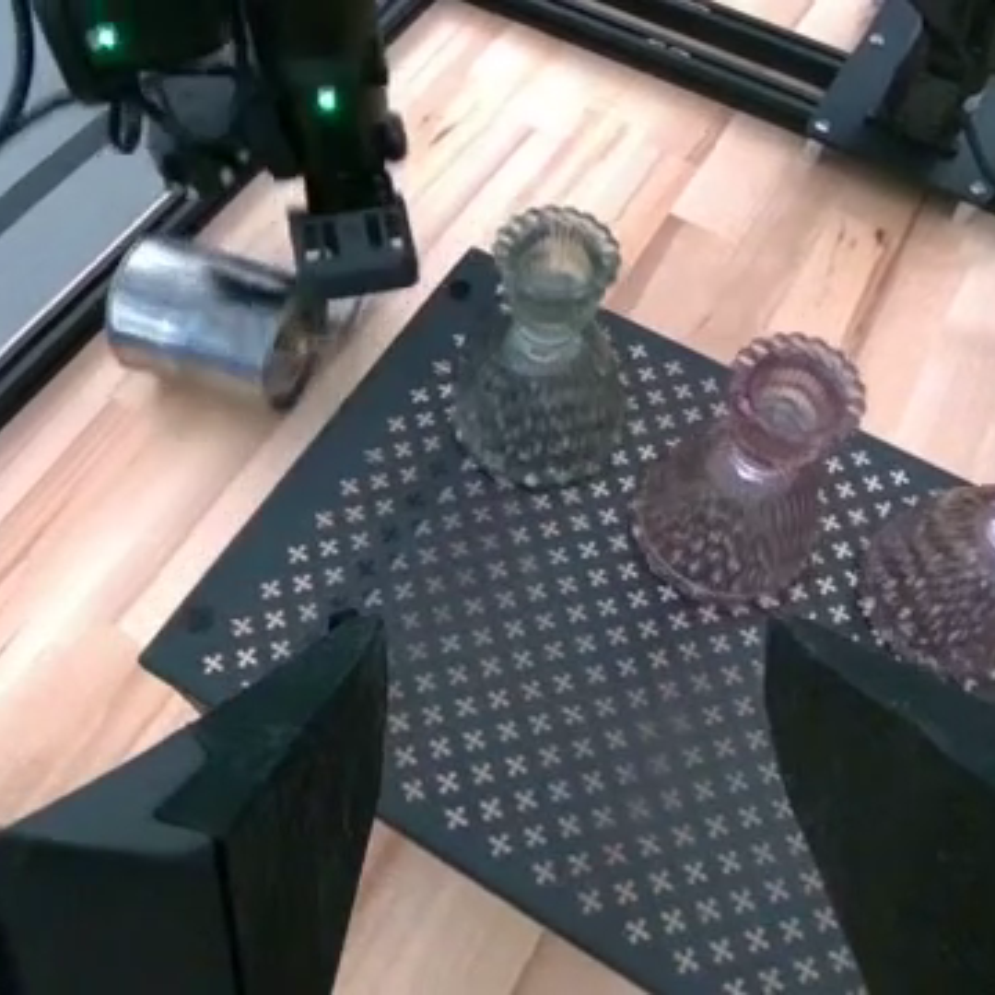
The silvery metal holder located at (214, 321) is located 37 cm from the end effector's fingertips.
